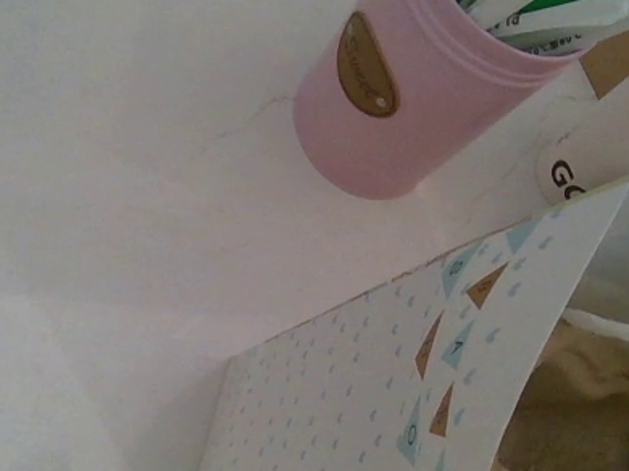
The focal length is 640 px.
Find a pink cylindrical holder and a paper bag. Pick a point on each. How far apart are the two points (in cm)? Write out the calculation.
Pink cylindrical holder: pixel (413, 79), depth ~ 31.3 cm
Paper bag: pixel (360, 426), depth ~ 16.5 cm
Offset in the image plane ~ 15.6 cm
Depth offset = 31.3 - 16.5 = 14.8 cm
Distance = sqrt(offset in the image plane**2 + depth offset**2) = sqrt(15.6**2 + 14.8**2) = 21.5 cm
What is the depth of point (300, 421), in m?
0.211
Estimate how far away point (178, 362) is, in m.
0.355
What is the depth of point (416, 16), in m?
0.288
